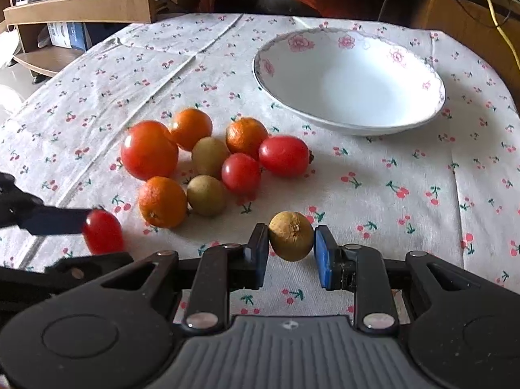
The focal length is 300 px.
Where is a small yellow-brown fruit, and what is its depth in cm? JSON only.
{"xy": [291, 235], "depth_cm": 13.5}
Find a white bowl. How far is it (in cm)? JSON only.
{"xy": [429, 75], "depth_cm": 27.5}
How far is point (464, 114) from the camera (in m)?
0.281
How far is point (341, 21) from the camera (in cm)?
39.4
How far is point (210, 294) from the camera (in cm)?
6.7
